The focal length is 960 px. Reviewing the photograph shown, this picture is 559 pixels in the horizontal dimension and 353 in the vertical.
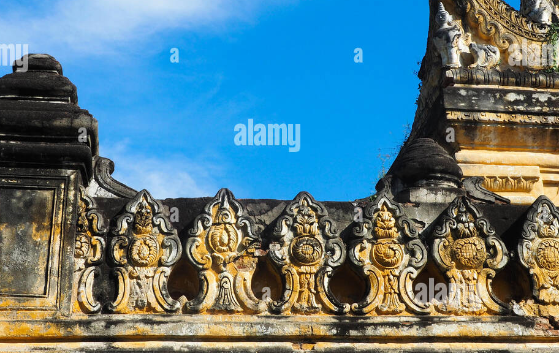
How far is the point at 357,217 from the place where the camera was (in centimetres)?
689

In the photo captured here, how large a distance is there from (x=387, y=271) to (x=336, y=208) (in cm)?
63

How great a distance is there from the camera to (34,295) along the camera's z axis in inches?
248

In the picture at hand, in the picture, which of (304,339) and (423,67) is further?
(423,67)

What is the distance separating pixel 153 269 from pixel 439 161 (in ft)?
8.89

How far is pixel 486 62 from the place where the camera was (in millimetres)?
11024

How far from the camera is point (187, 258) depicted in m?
6.51

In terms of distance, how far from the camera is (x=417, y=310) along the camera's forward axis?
655cm

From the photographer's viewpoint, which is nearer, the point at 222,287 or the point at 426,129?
the point at 222,287

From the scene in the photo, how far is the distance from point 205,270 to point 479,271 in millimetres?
1914

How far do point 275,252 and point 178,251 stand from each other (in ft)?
2.17

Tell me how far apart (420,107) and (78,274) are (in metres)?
6.49

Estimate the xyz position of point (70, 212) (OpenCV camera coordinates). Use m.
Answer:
(-1.42, 0.25, 6.51)

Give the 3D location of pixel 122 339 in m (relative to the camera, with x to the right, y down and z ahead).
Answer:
(-1.03, 1.07, 6.25)

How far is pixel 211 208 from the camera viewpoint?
21.8 ft

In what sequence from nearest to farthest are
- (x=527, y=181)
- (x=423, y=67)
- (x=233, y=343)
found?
1. (x=233, y=343)
2. (x=527, y=181)
3. (x=423, y=67)

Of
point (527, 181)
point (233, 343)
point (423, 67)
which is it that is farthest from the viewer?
point (423, 67)

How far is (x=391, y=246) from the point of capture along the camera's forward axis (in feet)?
22.0

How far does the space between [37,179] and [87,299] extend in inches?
35.6

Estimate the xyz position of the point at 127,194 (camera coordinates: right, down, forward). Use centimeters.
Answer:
(-117, 14, 734)

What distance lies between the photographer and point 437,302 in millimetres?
6627

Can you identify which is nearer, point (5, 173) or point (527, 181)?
point (5, 173)

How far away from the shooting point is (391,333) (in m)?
6.42
